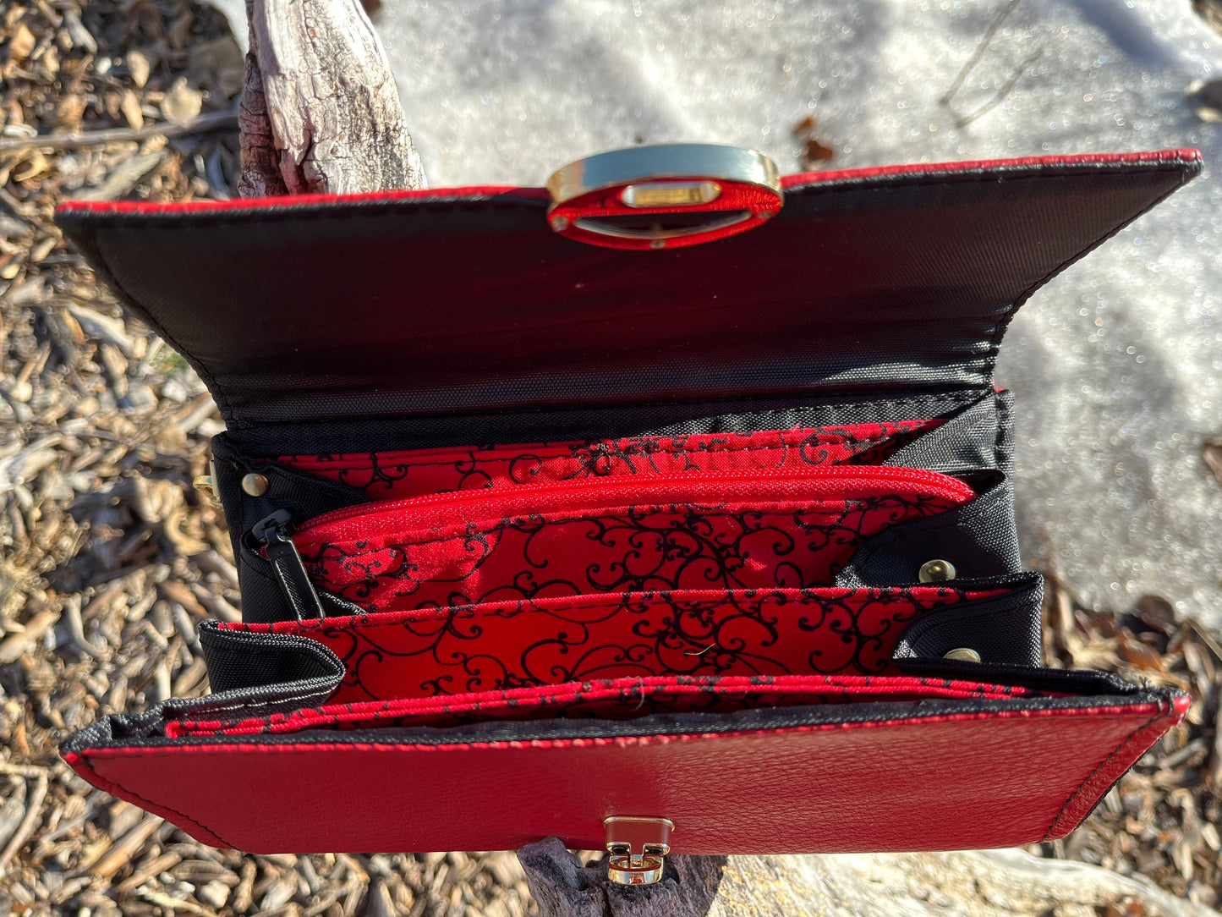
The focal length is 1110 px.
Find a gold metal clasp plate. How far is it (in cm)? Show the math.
Position in the image: (662, 194)
Endpoints: (548, 209), (780, 187)
Size in the image = sqrt((780 - 548)^2 + (209 - 187)^2) = 233 px
True size ≈ 3.7 cm
Depth = focal length * true size / size in the image = 1110 * 3.7 / 233 = 17.6 cm
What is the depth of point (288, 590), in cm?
21.2
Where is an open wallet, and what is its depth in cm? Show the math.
Position in the image: (622, 513)
Endpoints: (228, 522), (1007, 505)
Size in the image = sqrt((1007 - 228)^2 + (522 - 505)^2) = 779 px
True size ≈ 14.7 cm
Depth = focal length * true size / size in the image = 1110 * 14.7 / 779 = 20.9 cm
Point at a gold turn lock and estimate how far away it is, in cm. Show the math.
Position in the image: (637, 848)
Endpoints: (627, 884), (645, 818)
Size in the image = sqrt((645 - 627)^2 + (884 - 818)^2) = 68 px
True size ≈ 1.4 cm
Depth = focal length * true size / size in the image = 1110 * 1.4 / 68 = 22.9 cm
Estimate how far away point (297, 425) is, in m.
0.225
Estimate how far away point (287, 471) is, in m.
0.223
